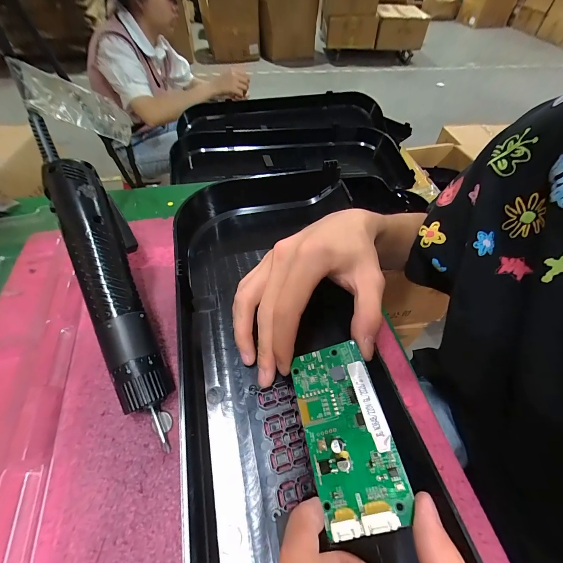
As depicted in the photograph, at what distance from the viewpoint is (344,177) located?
61.3 centimetres

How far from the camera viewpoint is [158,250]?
0.30m

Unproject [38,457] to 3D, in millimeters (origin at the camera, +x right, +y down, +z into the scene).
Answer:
(-154, 112, 186)

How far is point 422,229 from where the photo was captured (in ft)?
1.04

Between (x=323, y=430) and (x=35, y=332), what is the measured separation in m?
0.24

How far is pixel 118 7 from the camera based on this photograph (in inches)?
38.74

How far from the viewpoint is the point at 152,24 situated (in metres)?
1.07

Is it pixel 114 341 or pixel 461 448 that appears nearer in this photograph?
pixel 114 341

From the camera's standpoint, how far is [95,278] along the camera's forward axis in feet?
0.67

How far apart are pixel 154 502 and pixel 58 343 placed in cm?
14.4

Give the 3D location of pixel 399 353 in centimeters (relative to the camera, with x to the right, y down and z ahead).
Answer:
(9.6, 5.9, 23.5)

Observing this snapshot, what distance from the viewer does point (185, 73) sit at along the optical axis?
49.99 inches

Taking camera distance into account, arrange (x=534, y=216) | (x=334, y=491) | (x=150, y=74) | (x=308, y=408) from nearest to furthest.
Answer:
(x=334, y=491) → (x=308, y=408) → (x=534, y=216) → (x=150, y=74)

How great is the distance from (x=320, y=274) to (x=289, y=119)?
2.259ft

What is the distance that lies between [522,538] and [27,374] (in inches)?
17.51

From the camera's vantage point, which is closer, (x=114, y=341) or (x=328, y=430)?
(x=328, y=430)

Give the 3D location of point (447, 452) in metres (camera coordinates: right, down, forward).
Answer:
(0.111, 0.114, 0.192)

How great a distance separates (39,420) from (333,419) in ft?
0.65

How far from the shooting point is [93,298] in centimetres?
20.2

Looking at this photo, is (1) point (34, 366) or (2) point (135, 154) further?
(2) point (135, 154)

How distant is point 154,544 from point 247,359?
11.3 centimetres

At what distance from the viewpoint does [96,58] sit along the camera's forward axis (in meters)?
0.97

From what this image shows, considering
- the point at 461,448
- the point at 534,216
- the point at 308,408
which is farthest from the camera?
the point at 461,448
